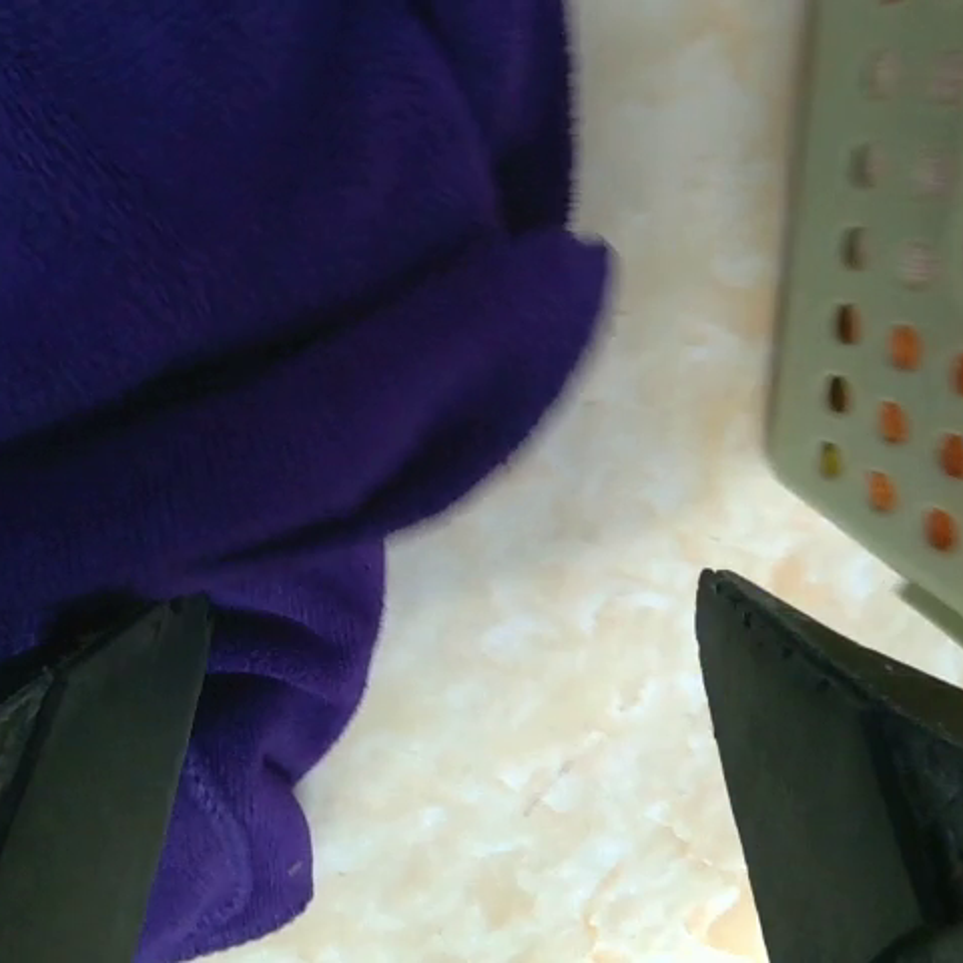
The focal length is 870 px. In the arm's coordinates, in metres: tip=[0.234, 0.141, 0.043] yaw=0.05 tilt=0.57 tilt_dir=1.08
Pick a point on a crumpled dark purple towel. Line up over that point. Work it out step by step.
Crumpled dark purple towel: at (87, 301)
Spot straight below the gripper: (396, 513)
Error right in the picture ≈ -0.050 m
Error up in the picture ≈ 0.054 m
Picture right, in the arm's axes = (cos(yaw), sin(yaw)) = (cos(0.05), sin(0.05)) = (0.999, 0.050)
Picture up, in the arm's axes = (-sin(yaw), cos(yaw)) = (-0.050, 0.999)
Move = error right × picture right + error up × picture up = -0.050 × (0.999, 0.050) + 0.054 × (-0.050, 0.999) = (-0.053, 0.051) m
Goal = tip + move = (0.234, 0.141) + (-0.053, 0.051) = (0.181, 0.192) m
Length of the move = √((-0.053)² + 0.051²) = 0.074 m
Lined up already (within 0.02 m)? 0.074 ≥ 0.02, so no
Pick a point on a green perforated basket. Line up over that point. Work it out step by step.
Green perforated basket: at (869, 402)
Spot straight below the gripper: (396, 513)
Error right in the picture ≈ 0.085 m
Error up in the picture ≈ 0.026 m
Picture right, in the arm's axes = (cos(yaw), sin(yaw)) = (cos(0.05), sin(0.05)) = (0.999, 0.050)
Picture up, in the arm's axes = (-sin(yaw), cos(yaw)) = (-0.050, 0.999)
Move = error right × picture right + error up × picture up = 0.085 × (0.999, 0.050) + 0.026 × (-0.050, 0.999) = (0.084, 0.030) m
Goal = tip + move = (0.234, 0.141) + (0.084, 0.030) = (0.318, 0.171) m
Length of the move = √(0.084² + 0.030²) = 0.089 m
Lined up already (within 0.02 m)? 0.089 ≥ 0.02, so no
